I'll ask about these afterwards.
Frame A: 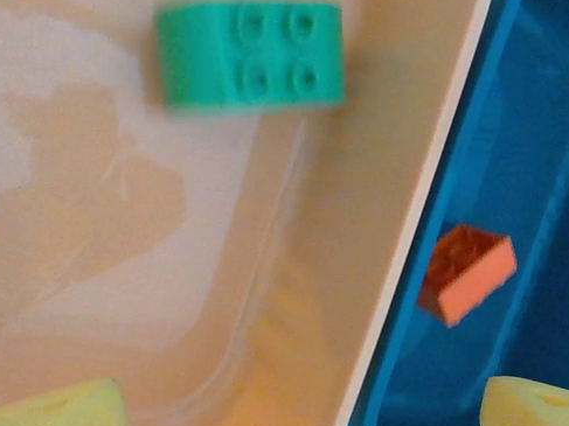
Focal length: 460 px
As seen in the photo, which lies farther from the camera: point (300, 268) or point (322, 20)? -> Looking at point (300, 268) and point (322, 20), the one further back is point (300, 268).
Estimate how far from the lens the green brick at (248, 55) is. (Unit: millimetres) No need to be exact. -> Measured from the camera, the green brick at (248, 55) is 132 mm away.
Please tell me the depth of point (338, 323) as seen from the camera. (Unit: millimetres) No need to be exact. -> The distance from the camera to point (338, 323) is 159 mm.
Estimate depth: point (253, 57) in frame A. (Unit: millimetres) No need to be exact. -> The image puts point (253, 57) in frame A at a depth of 132 mm.
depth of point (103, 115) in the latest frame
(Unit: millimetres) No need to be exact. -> From where the picture was taken, point (103, 115) in the latest frame is about 160 mm away.
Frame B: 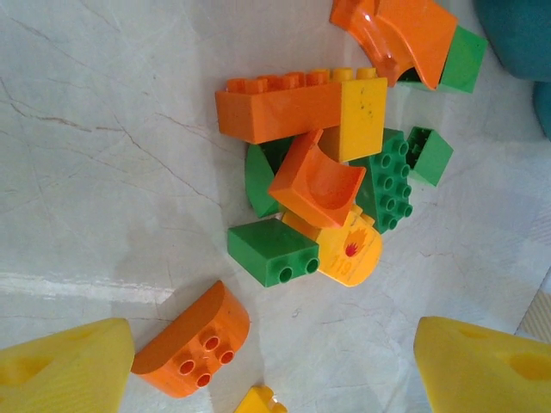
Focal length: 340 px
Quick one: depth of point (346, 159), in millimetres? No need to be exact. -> The camera sees point (346, 159) at a depth of 168 mm.
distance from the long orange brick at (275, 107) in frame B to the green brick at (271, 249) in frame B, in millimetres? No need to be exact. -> Going straight from the long orange brick at (275, 107) in frame B to the green brick at (271, 249) in frame B covers 65 mm.
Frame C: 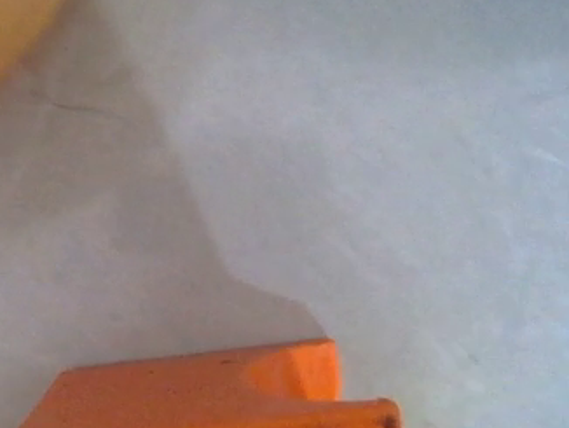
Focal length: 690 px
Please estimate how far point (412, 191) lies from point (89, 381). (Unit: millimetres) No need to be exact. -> The Euclidean distance from point (412, 191) to point (89, 381) measures 50 mm.
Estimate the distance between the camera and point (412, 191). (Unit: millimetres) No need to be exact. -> By my estimate, point (412, 191) is 97 mm from the camera.
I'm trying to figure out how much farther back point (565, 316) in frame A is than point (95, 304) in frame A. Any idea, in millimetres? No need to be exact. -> From the viewpoint, point (565, 316) in frame A is farther than point (95, 304) in frame A by approximately 81 mm.
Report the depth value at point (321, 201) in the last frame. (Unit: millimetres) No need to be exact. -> Point (321, 201) in the last frame sits 96 mm from the camera.
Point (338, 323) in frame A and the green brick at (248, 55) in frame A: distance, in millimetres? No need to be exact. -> Point (338, 323) in frame A and the green brick at (248, 55) in frame A sit about 92 mm from each other.
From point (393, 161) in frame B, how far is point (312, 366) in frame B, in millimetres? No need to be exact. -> The segment joining point (393, 161) in frame B and point (312, 366) in frame B has a length of 172 mm.
